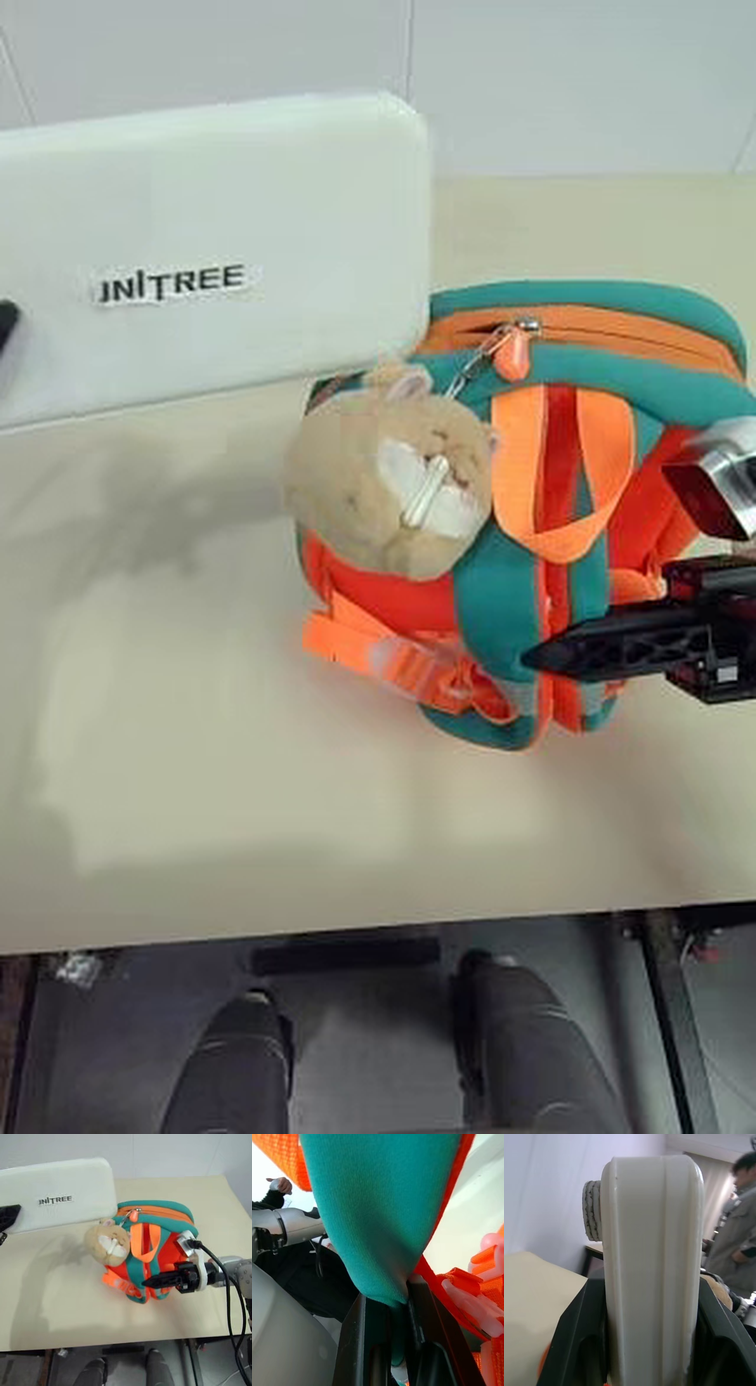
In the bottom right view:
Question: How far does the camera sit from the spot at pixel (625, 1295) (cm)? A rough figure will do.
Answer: 6 centimetres

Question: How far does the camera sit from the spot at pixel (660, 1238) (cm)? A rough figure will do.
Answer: 6 centimetres

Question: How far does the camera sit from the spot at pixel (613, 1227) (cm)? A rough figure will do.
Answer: 6 centimetres

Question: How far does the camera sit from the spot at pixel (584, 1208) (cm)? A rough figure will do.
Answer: 7 centimetres

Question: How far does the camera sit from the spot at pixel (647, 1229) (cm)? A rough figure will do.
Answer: 6 centimetres

